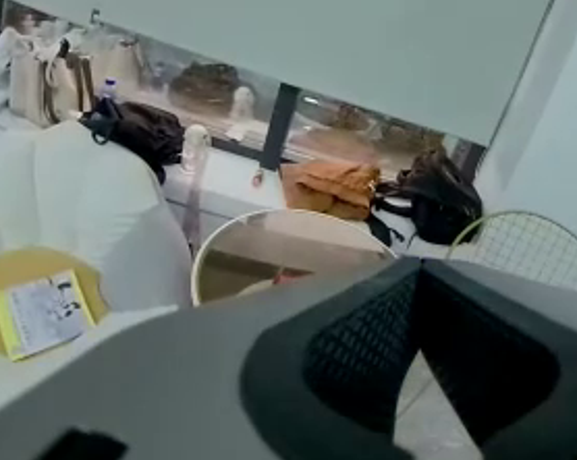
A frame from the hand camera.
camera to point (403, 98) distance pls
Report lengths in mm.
about 1016 millimetres
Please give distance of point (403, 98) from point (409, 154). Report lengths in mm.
about 422 millimetres
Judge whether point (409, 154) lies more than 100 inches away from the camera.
no
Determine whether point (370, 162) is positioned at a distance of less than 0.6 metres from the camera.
no
